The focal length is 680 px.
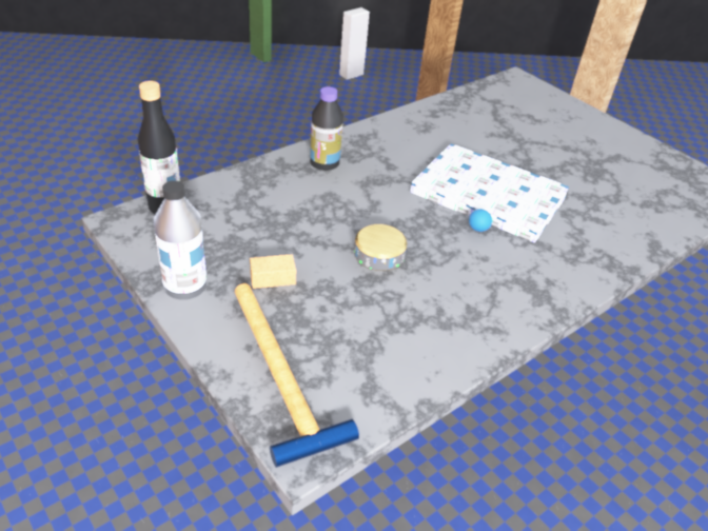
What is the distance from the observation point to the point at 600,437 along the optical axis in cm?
180.0

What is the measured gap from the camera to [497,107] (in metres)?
1.540

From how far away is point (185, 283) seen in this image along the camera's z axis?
100.0 cm

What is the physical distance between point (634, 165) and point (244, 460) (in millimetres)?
1107

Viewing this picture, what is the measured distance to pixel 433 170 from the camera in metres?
1.295

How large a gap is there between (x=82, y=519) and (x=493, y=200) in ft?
3.747

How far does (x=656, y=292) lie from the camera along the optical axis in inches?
88.23

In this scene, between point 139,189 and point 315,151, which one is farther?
point 139,189

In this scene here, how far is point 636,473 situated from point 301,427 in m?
1.214

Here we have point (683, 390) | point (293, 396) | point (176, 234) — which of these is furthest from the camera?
point (683, 390)

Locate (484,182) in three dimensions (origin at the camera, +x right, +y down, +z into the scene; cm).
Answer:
(24.1, -15.4, 127.6)

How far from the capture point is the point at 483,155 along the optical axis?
1346mm

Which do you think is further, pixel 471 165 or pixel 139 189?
pixel 139 189

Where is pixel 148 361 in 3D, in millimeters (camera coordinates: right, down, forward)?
(-572, 268, 1857)

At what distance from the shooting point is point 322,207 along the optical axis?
1220 millimetres

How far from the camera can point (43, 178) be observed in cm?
244.1

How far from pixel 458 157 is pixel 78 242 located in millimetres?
1415
